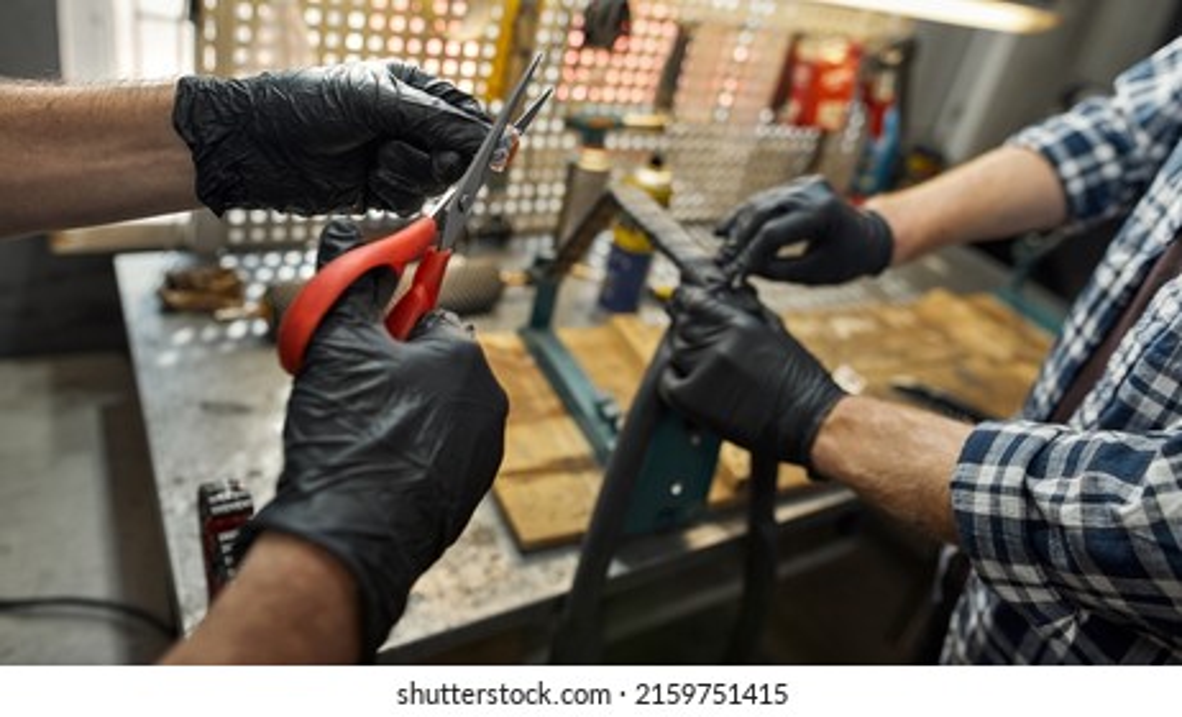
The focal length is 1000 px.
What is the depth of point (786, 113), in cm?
119.9
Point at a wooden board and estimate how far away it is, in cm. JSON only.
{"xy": [840, 339], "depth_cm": 107.2}
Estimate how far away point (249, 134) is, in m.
0.61
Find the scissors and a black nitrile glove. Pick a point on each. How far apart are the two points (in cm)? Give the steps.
Scissors: pixel (410, 241), depth ≈ 52.9 cm
Black nitrile glove: pixel (382, 441), depth ≈ 48.9 cm
Gap in the image plane ≈ 10.3 cm
Depth gap = 52.9 − 48.9 = 4.0 cm
Total distance = √(gap in the image plane² + depth gap²) = √(10.3² + 4.0²) = 11.0 cm
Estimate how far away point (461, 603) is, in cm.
69.2
